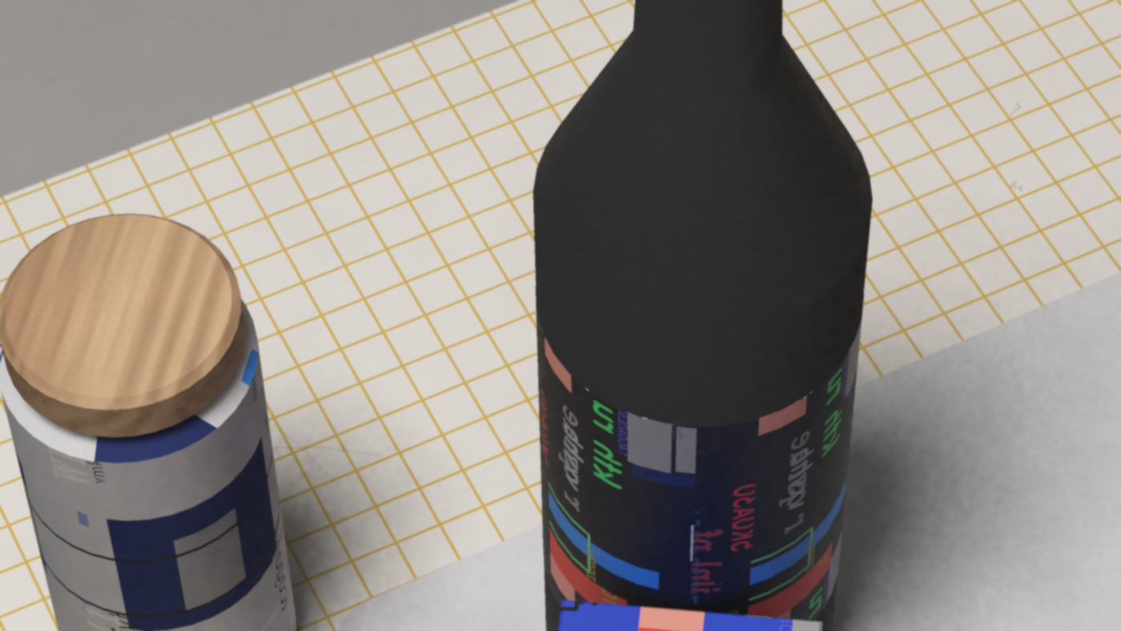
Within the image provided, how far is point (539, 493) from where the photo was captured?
3.220 ft

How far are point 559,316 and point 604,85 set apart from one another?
6.0cm

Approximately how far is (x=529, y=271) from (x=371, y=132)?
7.0cm

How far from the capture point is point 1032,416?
3.262 feet

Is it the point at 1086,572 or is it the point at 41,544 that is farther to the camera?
the point at 1086,572

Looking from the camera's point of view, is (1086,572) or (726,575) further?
(1086,572)

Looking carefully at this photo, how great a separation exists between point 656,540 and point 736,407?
5.9 cm

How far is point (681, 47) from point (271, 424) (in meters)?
0.287

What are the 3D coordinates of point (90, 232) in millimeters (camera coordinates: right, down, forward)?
(-110, -19, 844)

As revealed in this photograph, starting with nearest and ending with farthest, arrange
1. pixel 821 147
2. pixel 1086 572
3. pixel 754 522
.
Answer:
pixel 821 147
pixel 754 522
pixel 1086 572

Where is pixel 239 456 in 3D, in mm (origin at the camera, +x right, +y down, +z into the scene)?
(-76, 33, 852)

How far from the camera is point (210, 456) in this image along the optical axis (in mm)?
841

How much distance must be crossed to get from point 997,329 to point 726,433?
8.50 inches

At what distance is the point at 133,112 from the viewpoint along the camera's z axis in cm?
225.8

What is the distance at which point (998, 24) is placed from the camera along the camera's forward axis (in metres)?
1.079

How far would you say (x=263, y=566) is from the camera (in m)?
0.896

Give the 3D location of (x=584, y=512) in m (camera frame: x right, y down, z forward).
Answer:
(0.006, 0.047, 0.861)

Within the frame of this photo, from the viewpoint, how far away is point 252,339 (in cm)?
84.9

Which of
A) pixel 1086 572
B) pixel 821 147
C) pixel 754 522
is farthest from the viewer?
pixel 1086 572

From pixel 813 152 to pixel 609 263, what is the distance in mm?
50

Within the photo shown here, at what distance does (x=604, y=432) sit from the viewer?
0.826 metres

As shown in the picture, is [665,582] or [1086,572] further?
[1086,572]

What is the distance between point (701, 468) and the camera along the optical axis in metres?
0.826
